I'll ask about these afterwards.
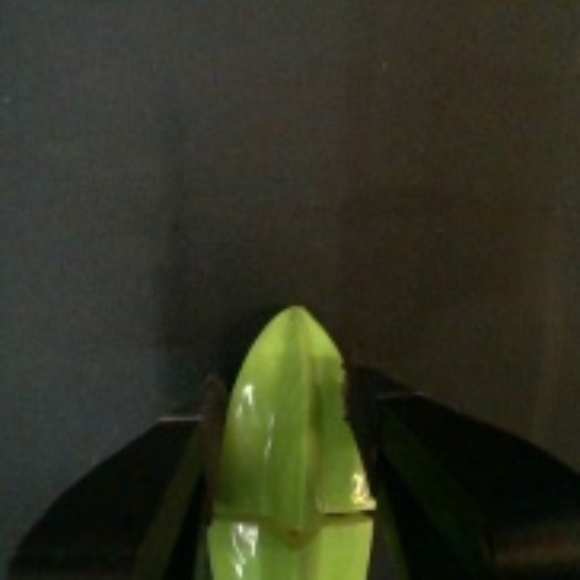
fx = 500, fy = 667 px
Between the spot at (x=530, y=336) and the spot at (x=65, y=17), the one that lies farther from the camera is the spot at (x=530, y=336).
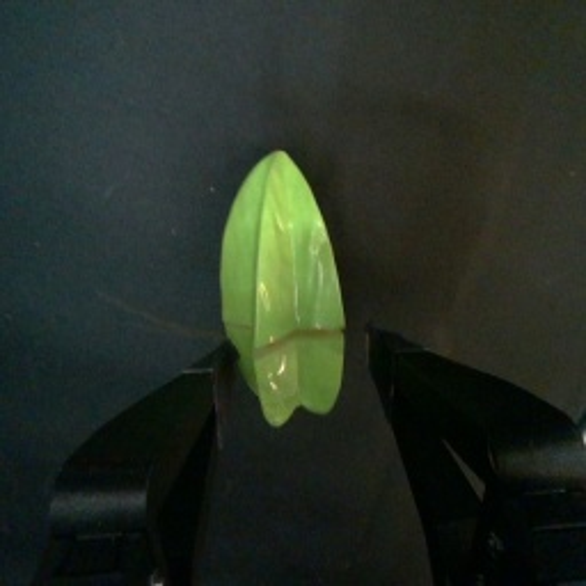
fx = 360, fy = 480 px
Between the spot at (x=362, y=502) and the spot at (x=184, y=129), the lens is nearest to the spot at (x=184, y=129).
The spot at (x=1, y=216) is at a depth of 138 millimeters.
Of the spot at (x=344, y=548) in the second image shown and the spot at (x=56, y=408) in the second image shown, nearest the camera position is the spot at (x=56, y=408) in the second image shown.
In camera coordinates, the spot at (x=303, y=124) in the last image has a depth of 127 millimeters.
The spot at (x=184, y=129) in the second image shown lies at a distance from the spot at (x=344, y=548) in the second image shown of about 184 millimeters.
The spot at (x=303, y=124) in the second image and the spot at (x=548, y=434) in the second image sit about 99 millimeters from each other.
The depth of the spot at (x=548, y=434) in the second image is 73 millimeters.
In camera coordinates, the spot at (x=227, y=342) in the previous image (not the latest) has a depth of 156 millimeters.
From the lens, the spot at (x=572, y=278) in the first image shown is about 166 millimeters away.
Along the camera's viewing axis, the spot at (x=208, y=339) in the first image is 155 millimeters out.
